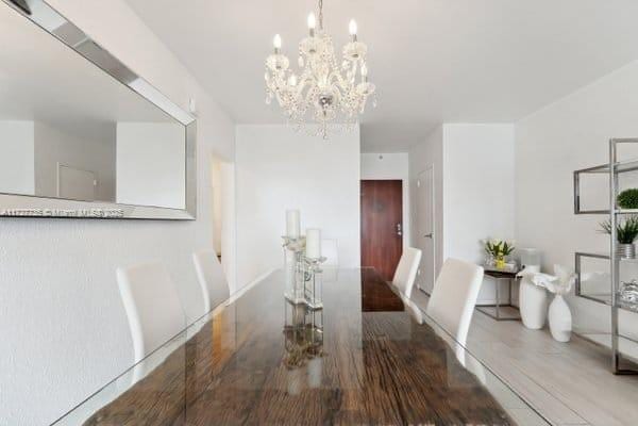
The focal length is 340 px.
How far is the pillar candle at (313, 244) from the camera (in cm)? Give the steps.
Endpoints: (313, 228), (313, 260)
Real size ≈ 14.9 cm
Size in the image = 260 - 228 = 32 px
Distance = focal length × real size / size in the image = 340 × 14.9 / 32 = 158.3 cm
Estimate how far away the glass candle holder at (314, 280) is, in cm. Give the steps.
Endpoints: (312, 259), (313, 309)
Real size ≈ 23.3 cm
Size in the image = √((313 - 312)² + (309 - 259)²) = 50 px
Distance = focal length × real size / size in the image = 340 × 23.3 / 50 = 158.4 cm
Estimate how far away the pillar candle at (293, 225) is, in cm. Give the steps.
Endpoints: (292, 209), (293, 238)
Real size ≈ 16.9 cm
Size in the image = √((293 - 292)² + (238 - 209)²) = 29 px
Distance = focal length × real size / size in the image = 340 × 16.9 / 29 = 198.1 cm
